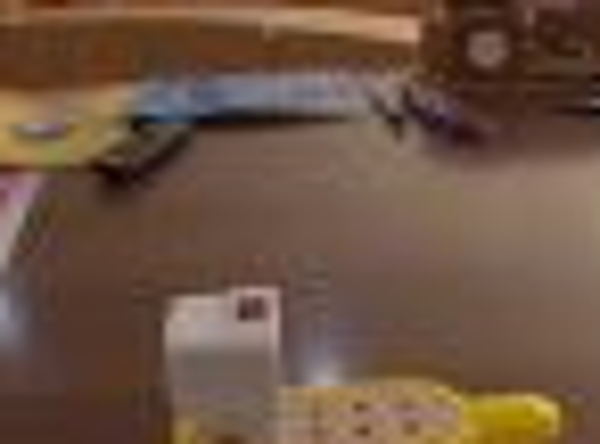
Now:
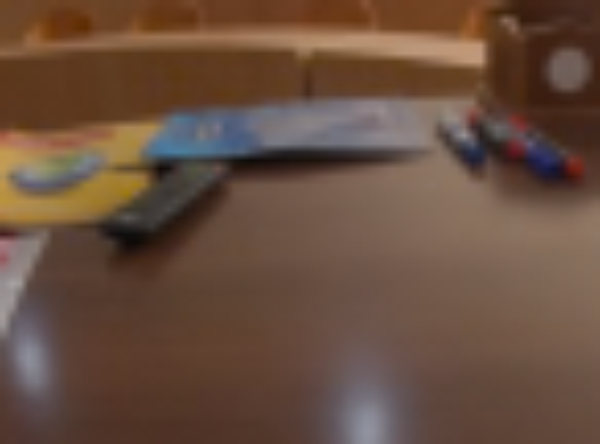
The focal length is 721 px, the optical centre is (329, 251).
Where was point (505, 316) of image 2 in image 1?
[400, 236]
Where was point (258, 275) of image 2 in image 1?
[214, 204]
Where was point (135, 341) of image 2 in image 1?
[117, 248]
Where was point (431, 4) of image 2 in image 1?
out of view
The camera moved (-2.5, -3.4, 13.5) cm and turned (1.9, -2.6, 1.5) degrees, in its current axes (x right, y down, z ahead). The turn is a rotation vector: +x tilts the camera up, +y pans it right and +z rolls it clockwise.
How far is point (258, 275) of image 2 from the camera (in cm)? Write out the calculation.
Match in image 1: (214, 204)
Lens distortion: small
Without the rotation = (214, 204) rotated by (-1.9, 2.6, -1.5) degrees = (247, 231)
Disparity in y = 231 - 275 = -44 px
Pixels from centre = 231 - 251 = -20 px
Depth = (focal length · move down - pixels from centre · move ahead) / disparity = (721 · (-3.4) - (-20) · 13.5) / (-44) = (-2451.4 - (-270)) / (-44) = -2181.4 / (-44) = 49.6 cm
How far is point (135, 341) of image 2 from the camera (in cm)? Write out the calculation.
Match in image 1: (117, 248)
Lens distortion: too large to triangulate
Depth by eye ≈ 42.0 cm
